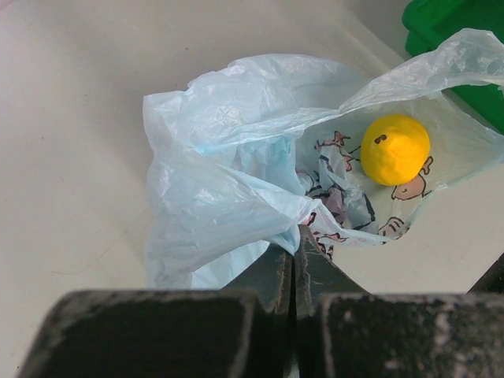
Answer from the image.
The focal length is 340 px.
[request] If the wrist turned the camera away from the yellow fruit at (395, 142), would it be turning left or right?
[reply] left
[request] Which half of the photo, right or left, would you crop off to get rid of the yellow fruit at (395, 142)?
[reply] right
